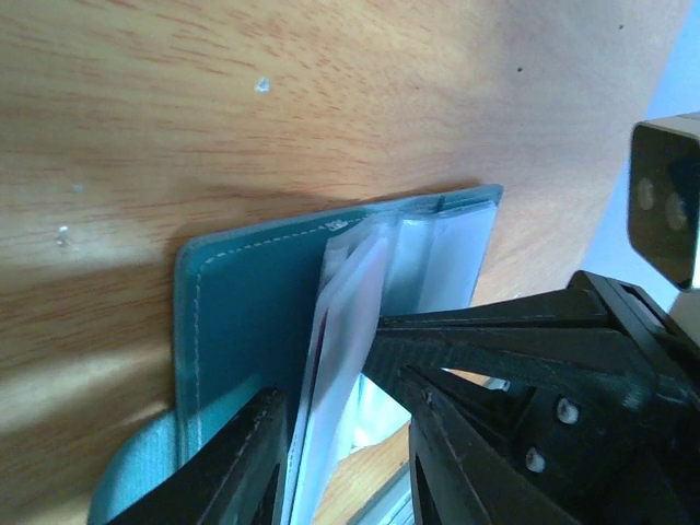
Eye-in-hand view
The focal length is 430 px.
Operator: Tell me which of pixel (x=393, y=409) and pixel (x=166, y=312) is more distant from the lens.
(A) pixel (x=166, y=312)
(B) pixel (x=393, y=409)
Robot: B
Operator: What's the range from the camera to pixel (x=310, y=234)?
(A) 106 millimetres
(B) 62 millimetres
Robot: A
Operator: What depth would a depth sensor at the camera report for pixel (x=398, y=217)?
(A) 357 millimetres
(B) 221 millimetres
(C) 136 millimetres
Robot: C
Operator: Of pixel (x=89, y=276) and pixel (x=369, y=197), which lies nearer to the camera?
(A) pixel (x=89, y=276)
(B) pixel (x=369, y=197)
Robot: A
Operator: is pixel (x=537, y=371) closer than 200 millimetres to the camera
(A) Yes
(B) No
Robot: A
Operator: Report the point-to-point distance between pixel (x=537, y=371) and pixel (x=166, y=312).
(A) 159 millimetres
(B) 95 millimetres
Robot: B
